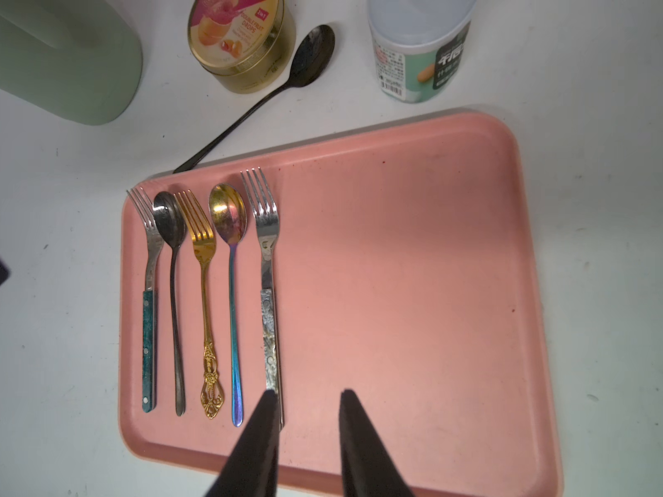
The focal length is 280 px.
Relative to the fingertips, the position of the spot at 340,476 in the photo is lower.
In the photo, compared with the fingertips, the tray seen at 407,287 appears higher.
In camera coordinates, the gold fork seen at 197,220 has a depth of 28.3 centimetres.
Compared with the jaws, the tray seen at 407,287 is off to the right.
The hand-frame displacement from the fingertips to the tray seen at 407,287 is 7.9 centimetres to the right, 4.0 centimetres down and 12.5 centimetres forward.
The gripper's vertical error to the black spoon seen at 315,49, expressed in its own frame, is 12.3 centimetres up.
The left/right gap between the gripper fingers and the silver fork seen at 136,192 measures 18.8 centimetres to the left.
